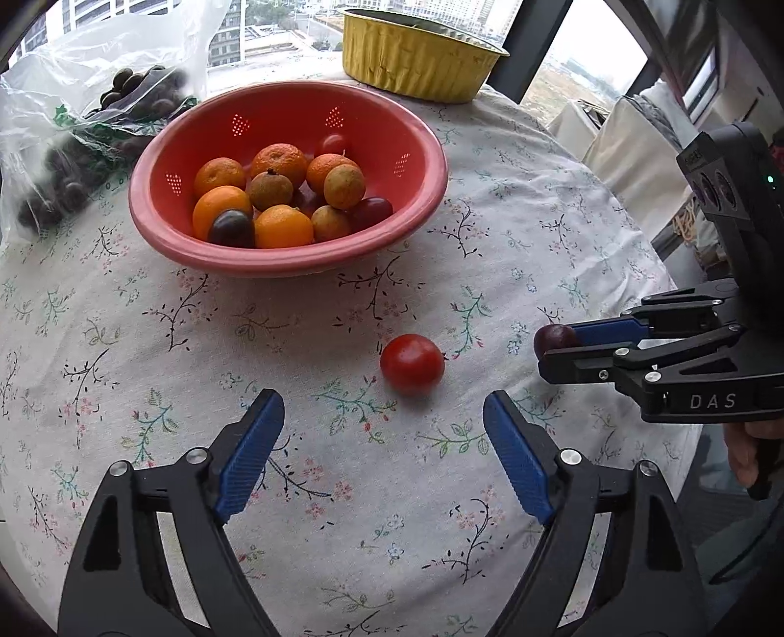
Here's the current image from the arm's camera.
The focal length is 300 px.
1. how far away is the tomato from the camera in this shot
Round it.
14 cm
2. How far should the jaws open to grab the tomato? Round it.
3 cm
